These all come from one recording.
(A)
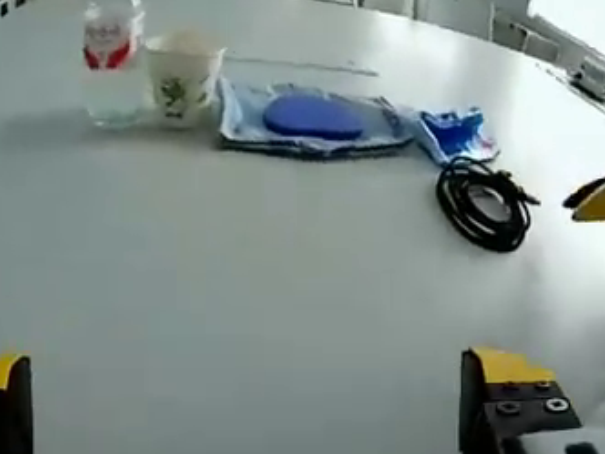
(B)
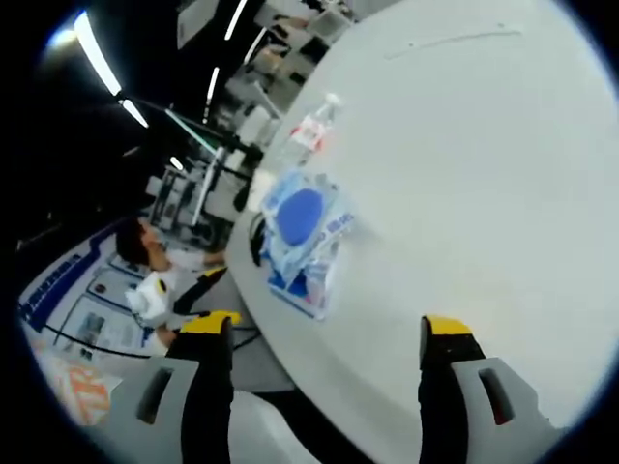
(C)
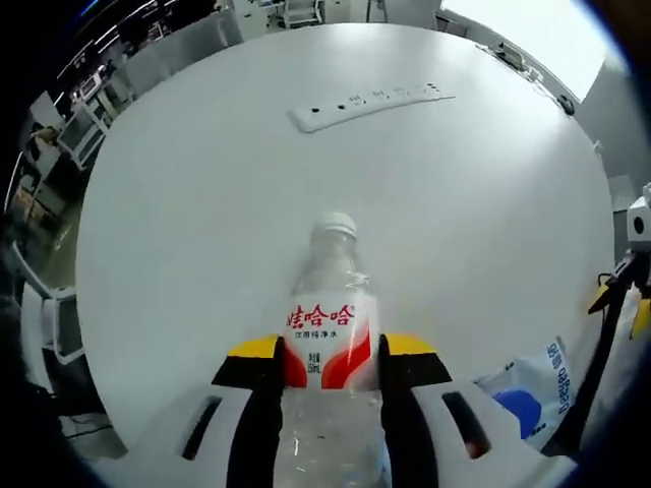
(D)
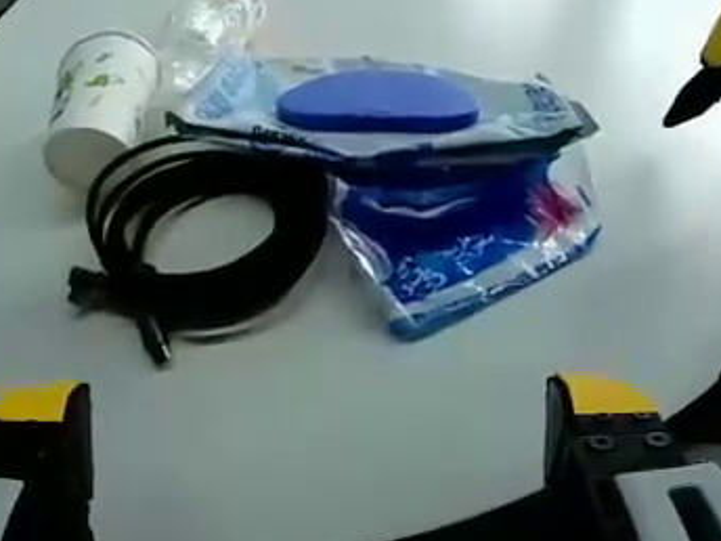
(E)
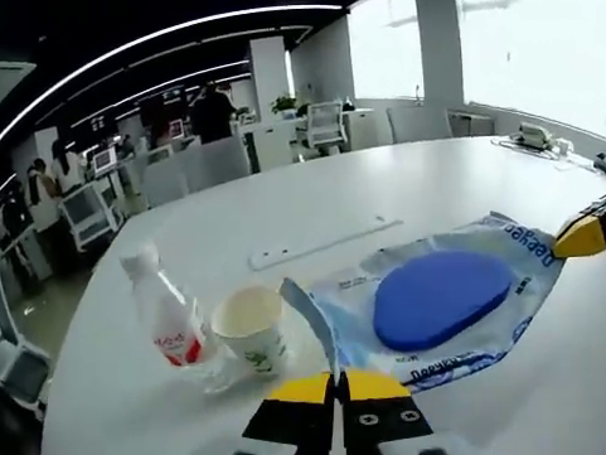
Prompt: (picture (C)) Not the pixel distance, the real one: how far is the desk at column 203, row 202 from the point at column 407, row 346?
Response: It comes to 21 centimetres.

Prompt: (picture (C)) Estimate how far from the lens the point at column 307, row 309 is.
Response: Around 8 centimetres.

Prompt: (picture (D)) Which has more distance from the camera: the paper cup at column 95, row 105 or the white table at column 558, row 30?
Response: the white table

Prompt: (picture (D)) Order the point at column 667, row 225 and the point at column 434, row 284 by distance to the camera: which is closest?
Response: The point at column 434, row 284 is nearer the lens.

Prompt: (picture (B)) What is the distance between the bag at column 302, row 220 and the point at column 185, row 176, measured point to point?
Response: That's roughly 432 centimetres.

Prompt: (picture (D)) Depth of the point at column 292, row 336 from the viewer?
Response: Looks like 18 centimetres.

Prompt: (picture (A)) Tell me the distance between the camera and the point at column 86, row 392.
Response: Somewhere near 16 centimetres.

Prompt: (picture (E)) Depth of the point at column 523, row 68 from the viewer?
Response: Around 141 centimetres.

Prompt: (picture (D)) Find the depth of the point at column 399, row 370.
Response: It's roughly 18 centimetres from the lens.

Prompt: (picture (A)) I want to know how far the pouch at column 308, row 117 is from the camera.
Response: 39 centimetres, roughly.

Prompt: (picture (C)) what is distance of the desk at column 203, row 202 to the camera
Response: It's roughly 19 centimetres from the lens.

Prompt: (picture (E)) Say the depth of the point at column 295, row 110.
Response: About 334 centimetres.

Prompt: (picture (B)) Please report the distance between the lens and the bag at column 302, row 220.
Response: About 26 centimetres from the camera.

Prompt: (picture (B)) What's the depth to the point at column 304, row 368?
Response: Depth: 20 centimetres.

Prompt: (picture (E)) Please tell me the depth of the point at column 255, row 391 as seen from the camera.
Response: Its depth is about 24 centimetres.

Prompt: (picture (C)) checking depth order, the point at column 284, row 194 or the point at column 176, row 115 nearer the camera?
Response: It's the point at column 284, row 194.

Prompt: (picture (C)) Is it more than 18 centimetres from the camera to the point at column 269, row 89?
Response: Yes

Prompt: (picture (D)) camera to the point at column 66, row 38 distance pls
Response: Looks like 33 centimetres.

